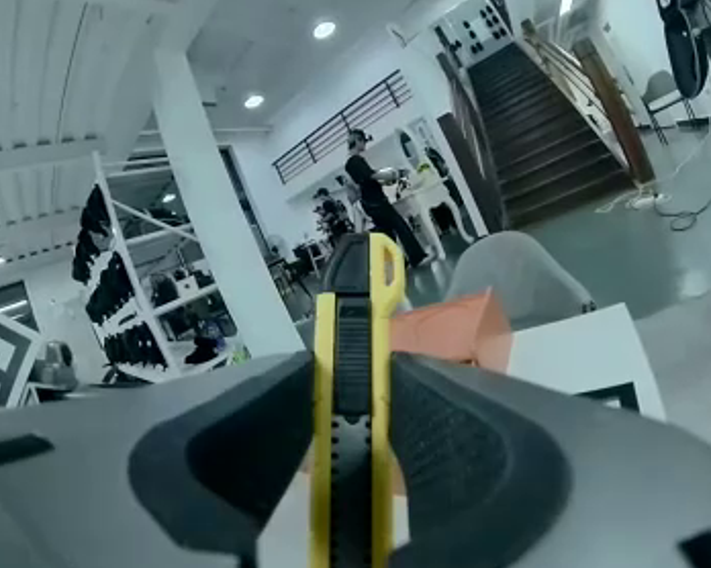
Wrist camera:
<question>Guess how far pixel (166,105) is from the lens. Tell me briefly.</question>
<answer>I'd estimate 5.2 ft.</answer>
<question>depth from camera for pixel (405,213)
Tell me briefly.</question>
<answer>Roughly 11.3 ft from the viewpoint.</answer>
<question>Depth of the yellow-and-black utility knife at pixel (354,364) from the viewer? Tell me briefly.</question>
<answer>Maybe 0.4 ft.</answer>
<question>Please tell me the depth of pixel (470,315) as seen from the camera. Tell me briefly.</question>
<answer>Around 1.3 ft.</answer>
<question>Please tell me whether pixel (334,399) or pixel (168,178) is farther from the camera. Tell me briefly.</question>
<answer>pixel (168,178)</answer>
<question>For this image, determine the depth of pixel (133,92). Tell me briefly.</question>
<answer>It's about 6.1 ft away.</answer>
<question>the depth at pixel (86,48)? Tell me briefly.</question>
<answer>Close to 4.4 ft.</answer>
